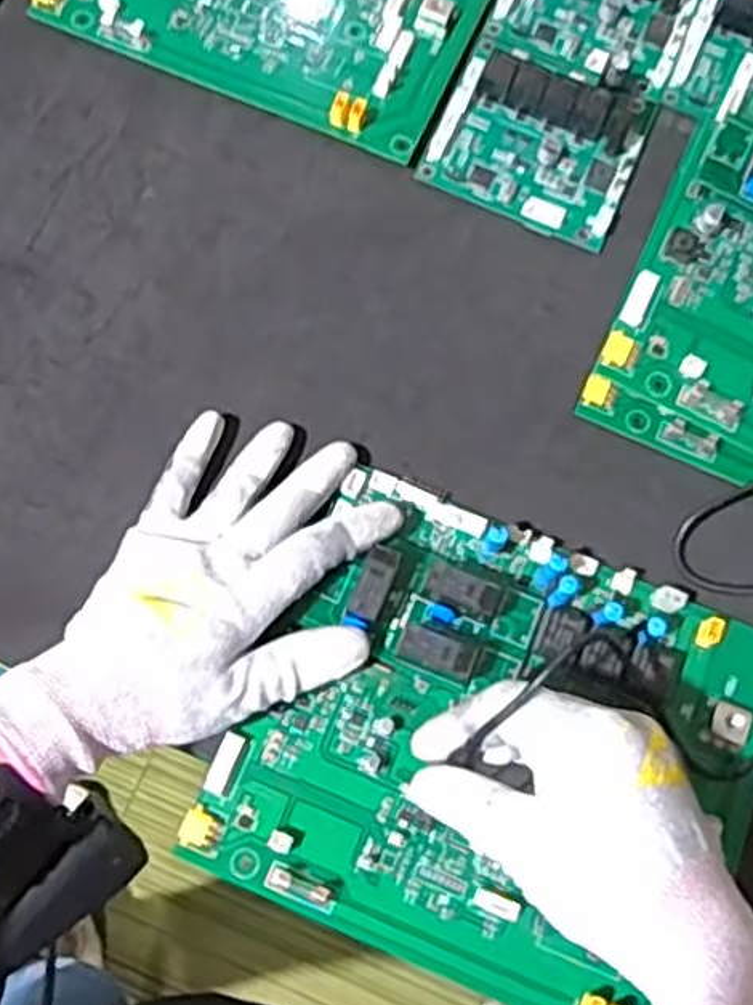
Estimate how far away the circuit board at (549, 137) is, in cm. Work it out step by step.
Edge pixels: (444, 107), (629, 180)
Physical size ≈ 9.5 cm
Apparent size = sqrt((629 - 444)^2 + (180 - 107)^2) = 199 px
Focal length ≈ 990 px
Distance = focal length * physical size / apparent size = 990 * 9.5 / 199 = 47.3 cm
